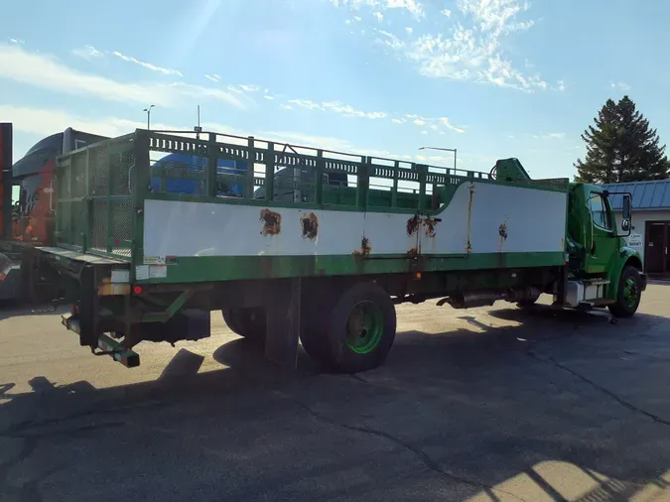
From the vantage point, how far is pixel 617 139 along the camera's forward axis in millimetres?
49875

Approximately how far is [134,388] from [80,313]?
4.06 ft

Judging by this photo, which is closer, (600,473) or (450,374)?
(600,473)

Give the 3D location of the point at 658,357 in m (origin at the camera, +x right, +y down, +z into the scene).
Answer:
(4.64, 1.53, 7.67)

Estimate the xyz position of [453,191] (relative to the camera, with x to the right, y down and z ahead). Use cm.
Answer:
(160, -80, 723)

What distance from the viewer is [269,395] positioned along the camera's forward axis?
5605 mm

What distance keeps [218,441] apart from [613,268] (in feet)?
30.3

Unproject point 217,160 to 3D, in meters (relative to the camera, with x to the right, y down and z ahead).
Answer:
(-1.14, -0.88, 5.21)

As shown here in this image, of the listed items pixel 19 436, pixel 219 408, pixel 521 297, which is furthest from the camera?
pixel 521 297

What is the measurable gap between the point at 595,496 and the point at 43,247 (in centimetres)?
651

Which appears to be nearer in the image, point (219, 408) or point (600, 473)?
point (600, 473)

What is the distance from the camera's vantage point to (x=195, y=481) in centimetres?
364

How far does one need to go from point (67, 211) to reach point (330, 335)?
3643 millimetres

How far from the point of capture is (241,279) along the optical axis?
541cm

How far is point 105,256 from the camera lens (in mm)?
5328

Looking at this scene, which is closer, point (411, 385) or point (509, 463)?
point (509, 463)

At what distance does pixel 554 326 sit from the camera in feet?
33.2

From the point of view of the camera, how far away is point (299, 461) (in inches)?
157

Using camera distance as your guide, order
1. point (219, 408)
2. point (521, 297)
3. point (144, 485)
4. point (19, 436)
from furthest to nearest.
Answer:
point (521, 297), point (219, 408), point (19, 436), point (144, 485)

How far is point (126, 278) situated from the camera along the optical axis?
4754mm

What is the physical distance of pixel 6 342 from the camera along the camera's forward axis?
24.9 feet

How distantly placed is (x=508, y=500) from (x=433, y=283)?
13.9ft

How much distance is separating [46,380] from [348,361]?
3.36 metres
